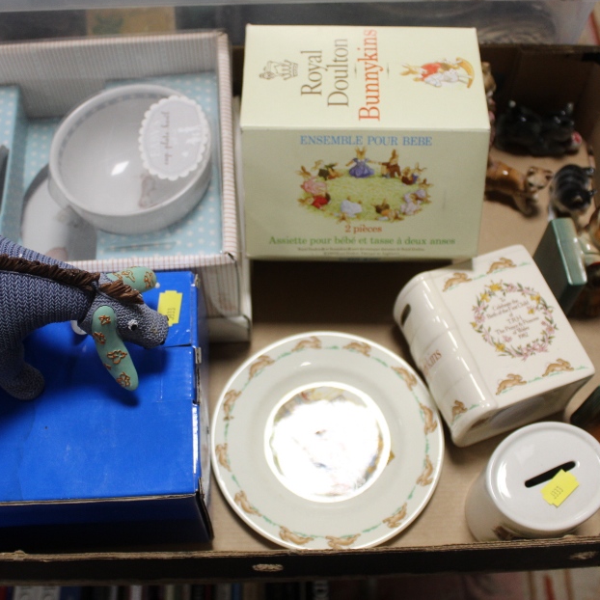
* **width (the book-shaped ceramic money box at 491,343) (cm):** 11
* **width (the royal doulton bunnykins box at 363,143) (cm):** 18
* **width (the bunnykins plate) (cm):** 17
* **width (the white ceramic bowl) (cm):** 13
